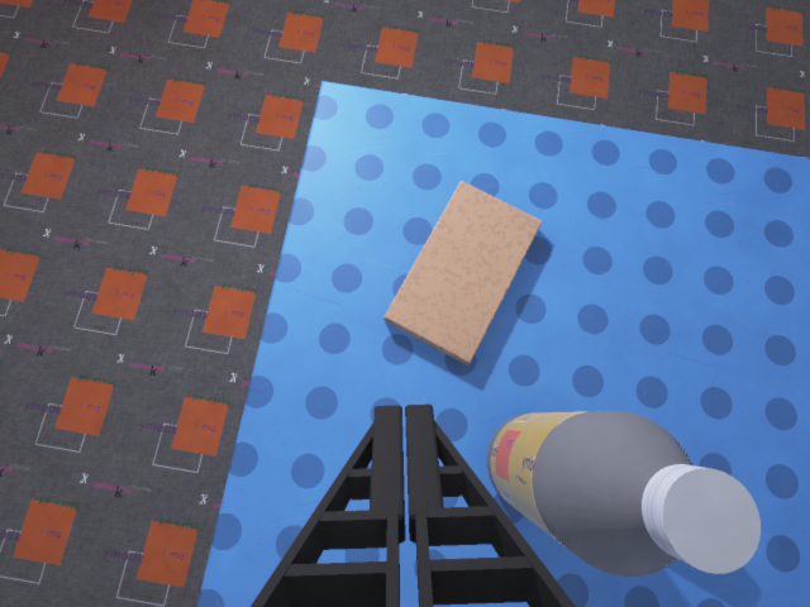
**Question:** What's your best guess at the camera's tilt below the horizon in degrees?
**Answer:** roughly 77°

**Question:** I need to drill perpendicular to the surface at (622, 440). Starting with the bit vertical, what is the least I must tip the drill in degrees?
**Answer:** roughly 63°

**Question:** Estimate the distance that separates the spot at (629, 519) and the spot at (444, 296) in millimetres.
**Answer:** roughly 201 mm

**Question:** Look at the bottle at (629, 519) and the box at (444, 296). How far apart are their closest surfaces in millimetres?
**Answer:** roughly 47 mm

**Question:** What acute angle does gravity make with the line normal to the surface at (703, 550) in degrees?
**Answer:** roughly 0°

